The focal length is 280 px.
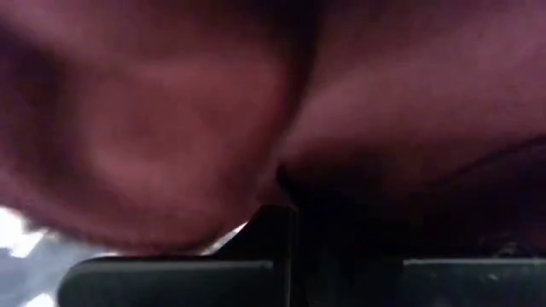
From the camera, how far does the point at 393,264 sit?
1.51 inches

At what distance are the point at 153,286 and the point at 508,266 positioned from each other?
0.046 meters

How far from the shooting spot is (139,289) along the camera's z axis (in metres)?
0.035

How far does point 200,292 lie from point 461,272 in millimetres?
34

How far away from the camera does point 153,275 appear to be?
3.5cm

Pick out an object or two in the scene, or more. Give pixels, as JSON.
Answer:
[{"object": "maroon cloth", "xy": [171, 110]}]

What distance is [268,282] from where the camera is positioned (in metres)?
0.037

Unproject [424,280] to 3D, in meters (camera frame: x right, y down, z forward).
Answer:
(0.020, 0.017, 0.036)

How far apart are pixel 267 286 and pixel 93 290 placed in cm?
2.3

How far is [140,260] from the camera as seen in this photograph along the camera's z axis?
3.6 cm

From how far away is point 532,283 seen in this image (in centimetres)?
3.6

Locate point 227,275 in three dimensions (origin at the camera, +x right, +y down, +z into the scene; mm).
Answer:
(-6, 16, 35)

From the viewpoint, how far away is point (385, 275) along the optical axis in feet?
0.134

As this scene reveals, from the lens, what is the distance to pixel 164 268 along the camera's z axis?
35 mm
